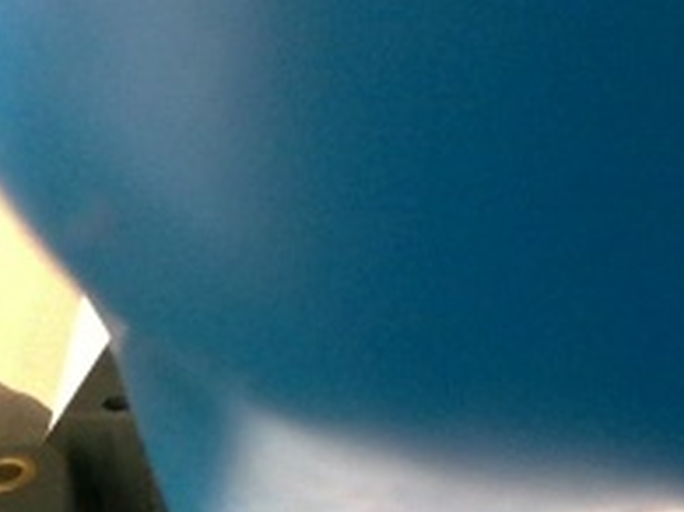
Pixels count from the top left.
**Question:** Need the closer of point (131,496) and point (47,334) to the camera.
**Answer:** point (131,496)

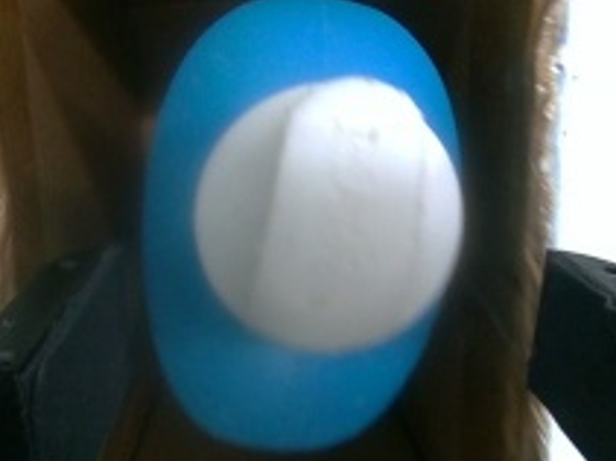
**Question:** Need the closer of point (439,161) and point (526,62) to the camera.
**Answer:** point (439,161)

